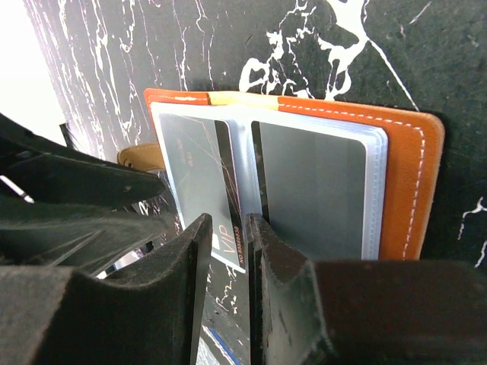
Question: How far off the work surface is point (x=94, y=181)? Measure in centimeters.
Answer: 6 centimetres.

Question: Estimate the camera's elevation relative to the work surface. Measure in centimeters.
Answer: 8 centimetres.

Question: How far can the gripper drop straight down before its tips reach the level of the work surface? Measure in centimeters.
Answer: 2 centimetres.

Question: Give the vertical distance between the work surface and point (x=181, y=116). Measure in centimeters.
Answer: 2 centimetres.

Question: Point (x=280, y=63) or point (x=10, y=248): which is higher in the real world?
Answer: Point (x=10, y=248).

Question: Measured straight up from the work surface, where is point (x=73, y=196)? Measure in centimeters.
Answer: 7 centimetres.

